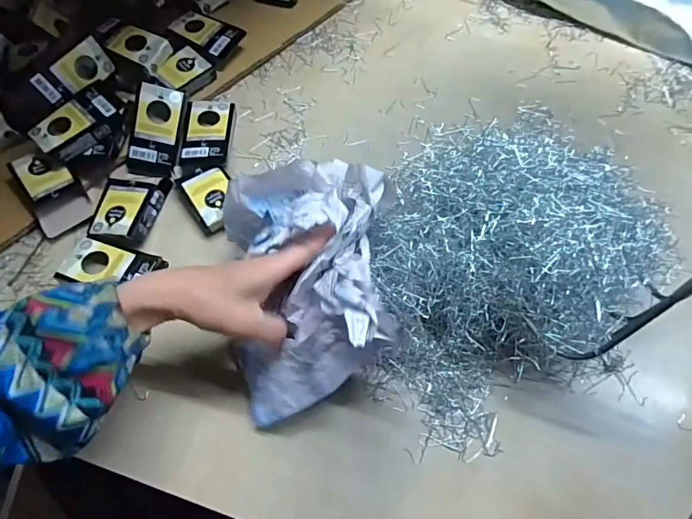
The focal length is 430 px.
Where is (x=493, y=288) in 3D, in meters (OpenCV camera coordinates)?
(0.125, 0.024, 0.367)

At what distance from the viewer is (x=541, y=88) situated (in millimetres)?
564

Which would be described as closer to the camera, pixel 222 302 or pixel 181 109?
pixel 222 302

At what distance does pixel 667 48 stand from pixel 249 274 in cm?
61.8

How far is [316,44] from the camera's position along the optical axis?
60.3 cm

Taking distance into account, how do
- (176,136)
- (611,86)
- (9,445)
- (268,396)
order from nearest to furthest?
(9,445) < (268,396) < (176,136) < (611,86)

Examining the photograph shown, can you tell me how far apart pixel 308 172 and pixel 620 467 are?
1.217 feet

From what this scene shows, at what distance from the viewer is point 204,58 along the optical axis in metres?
0.552

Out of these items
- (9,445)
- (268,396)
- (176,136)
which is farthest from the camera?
(176,136)

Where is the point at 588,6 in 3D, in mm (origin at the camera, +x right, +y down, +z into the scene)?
(328, -343, 588)

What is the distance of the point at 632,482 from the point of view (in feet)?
1.203

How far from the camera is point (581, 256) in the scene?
0.343m

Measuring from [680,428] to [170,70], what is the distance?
66.1cm

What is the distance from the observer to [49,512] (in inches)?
17.86

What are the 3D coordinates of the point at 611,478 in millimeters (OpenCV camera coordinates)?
(226, 187, 370)

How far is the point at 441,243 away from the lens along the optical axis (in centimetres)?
37.9

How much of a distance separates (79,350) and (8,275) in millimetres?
252

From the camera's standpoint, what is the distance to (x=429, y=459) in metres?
0.376

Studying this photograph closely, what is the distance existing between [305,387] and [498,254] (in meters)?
0.197

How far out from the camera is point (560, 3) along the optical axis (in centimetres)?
59.8

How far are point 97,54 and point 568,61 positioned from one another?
23.44 inches

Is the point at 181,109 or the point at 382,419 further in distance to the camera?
the point at 181,109

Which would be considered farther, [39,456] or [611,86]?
[611,86]
